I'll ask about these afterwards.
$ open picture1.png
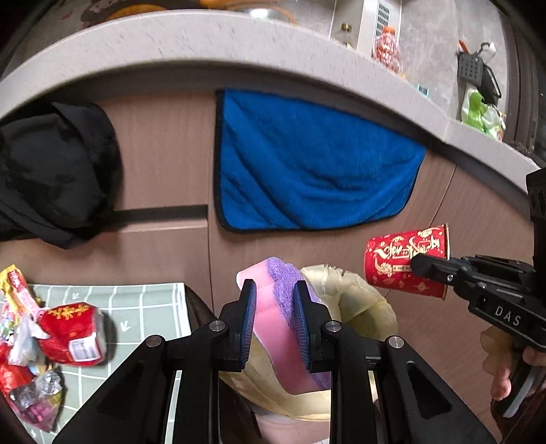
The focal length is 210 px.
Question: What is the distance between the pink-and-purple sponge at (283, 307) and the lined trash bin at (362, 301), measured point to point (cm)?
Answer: approx. 25.5 cm

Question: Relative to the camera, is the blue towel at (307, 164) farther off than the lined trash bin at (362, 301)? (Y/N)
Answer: N

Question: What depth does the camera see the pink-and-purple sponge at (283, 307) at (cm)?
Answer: approx. 10.8 cm

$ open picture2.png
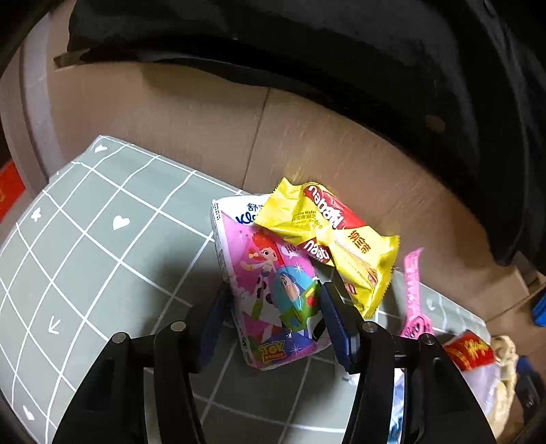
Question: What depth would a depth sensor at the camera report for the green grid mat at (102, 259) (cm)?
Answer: approx. 10.3 cm

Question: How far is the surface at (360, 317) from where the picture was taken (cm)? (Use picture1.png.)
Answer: approx. 30.5 cm

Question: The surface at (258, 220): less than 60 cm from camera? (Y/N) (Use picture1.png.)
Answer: Y

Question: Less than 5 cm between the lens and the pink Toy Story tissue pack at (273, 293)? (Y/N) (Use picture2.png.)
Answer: N

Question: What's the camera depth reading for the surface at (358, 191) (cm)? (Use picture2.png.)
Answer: approx. 13.2 cm

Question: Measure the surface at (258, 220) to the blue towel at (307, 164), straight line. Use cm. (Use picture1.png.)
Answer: approx. 8.8 cm

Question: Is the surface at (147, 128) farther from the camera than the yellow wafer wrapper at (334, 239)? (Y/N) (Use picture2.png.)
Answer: Y

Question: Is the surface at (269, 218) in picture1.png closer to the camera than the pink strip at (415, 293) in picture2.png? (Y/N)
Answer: N

